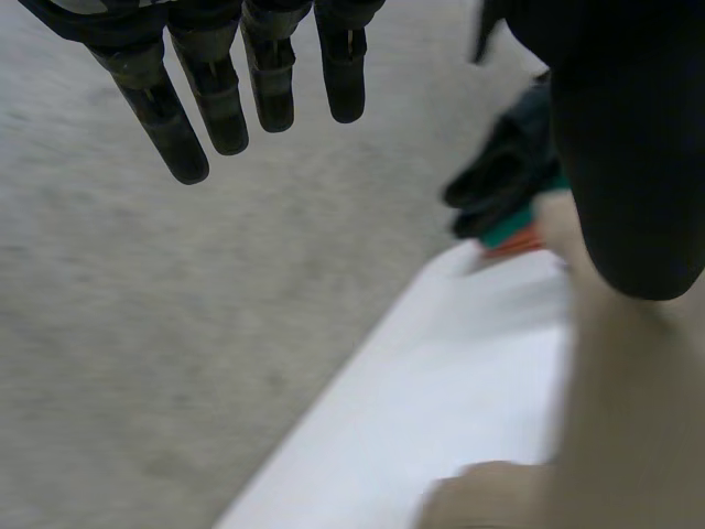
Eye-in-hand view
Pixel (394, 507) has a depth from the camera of 0.343 meters.
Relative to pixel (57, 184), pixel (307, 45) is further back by 0.349 meters.
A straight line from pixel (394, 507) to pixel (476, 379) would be 0.142 meters long.
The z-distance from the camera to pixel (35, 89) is 0.589 meters.
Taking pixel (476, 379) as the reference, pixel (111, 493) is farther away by 0.084 meters.
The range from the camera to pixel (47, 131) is 0.582 meters.
